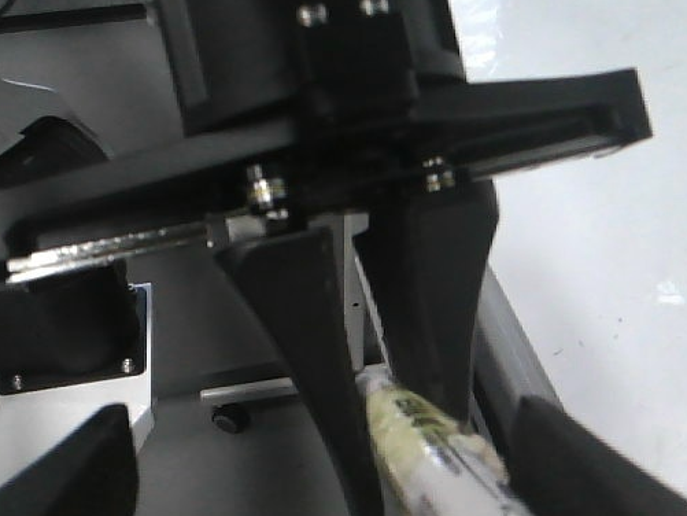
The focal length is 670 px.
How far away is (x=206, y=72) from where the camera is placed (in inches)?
5.20

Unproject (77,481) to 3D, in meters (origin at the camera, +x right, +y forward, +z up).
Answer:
(-0.035, 0.087, -0.029)

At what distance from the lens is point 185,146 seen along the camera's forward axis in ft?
0.446

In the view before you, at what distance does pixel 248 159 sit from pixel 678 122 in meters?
0.264

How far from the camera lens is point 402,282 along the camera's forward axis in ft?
0.521

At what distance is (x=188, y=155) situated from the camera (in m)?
0.136

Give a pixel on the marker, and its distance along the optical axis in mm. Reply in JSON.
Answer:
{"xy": [460, 500], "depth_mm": 102}

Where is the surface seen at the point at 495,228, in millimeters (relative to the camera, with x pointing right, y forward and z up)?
(36, 159, 7)

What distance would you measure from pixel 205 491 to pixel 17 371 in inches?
33.20

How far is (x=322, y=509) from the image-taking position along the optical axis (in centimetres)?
115.6

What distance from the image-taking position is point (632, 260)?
1.030 feet

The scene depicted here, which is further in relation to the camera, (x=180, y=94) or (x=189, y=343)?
(x=189, y=343)

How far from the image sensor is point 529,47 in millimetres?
429

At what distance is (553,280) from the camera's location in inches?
13.44

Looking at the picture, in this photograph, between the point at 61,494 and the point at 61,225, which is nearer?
the point at 61,494

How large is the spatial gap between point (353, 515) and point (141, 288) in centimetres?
35.6

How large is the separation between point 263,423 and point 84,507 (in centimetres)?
122.4

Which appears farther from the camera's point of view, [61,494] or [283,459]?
[283,459]
